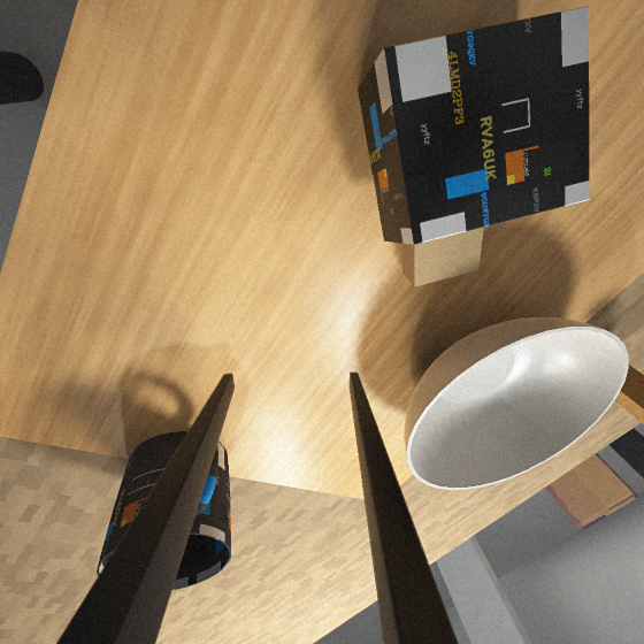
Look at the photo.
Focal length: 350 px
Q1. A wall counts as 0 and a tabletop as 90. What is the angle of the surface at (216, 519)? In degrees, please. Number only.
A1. 0

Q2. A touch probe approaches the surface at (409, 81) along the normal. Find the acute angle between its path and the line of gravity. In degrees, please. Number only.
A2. 20

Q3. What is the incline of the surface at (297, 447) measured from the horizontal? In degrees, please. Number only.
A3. 0

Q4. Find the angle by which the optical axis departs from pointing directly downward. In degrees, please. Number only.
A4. 37

